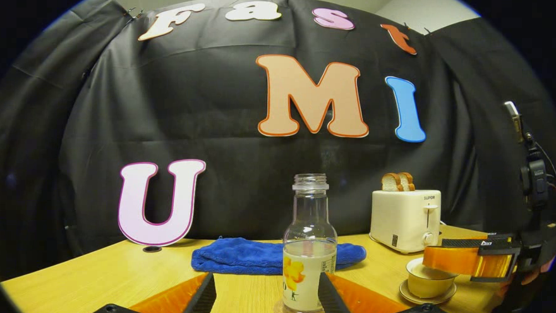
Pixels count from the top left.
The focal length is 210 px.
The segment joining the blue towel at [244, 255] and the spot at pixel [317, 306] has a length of 22.2 cm.
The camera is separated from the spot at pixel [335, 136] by 60.5 cm.
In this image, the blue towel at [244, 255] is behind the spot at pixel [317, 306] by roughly 19.0 cm.
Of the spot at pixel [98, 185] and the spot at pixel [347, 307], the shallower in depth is the spot at pixel [347, 307].
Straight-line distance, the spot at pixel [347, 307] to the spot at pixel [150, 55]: 91.4 cm.
